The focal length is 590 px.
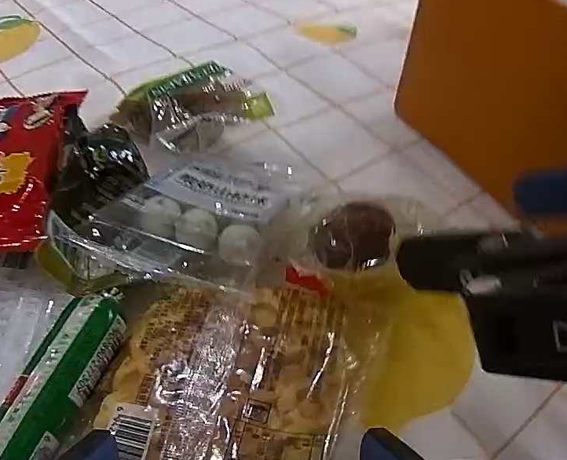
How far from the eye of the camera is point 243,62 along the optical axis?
371mm

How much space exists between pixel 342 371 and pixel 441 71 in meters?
0.186

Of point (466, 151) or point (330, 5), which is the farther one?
point (330, 5)

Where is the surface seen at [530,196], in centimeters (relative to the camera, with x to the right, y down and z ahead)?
(8.8, -1.4, 19.6)

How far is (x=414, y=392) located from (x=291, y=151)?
14.8 centimetres

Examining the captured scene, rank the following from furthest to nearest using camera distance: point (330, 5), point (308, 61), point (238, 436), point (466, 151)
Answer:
1. point (330, 5)
2. point (308, 61)
3. point (466, 151)
4. point (238, 436)

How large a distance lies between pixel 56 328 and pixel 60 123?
11.2cm

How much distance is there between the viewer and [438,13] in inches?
11.32

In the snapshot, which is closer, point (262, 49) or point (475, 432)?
point (475, 432)

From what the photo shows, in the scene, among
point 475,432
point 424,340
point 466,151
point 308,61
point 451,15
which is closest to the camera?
point 475,432

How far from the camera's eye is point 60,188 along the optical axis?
0.212 metres

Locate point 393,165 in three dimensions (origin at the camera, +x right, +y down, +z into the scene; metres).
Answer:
(0.059, -0.036, 0.314)

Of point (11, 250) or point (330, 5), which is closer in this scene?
point (11, 250)

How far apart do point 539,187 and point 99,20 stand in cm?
34.1

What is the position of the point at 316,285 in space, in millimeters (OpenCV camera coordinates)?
(12, 20, 215)

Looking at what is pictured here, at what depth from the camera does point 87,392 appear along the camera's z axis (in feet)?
0.582

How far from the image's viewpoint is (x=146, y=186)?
23.2cm

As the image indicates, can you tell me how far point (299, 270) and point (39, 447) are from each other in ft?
0.367

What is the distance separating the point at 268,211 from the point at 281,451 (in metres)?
0.104

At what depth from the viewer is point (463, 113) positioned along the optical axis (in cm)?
30.0

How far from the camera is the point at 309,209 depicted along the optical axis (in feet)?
0.781

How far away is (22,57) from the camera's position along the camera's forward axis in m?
0.363

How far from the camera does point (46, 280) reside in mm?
221
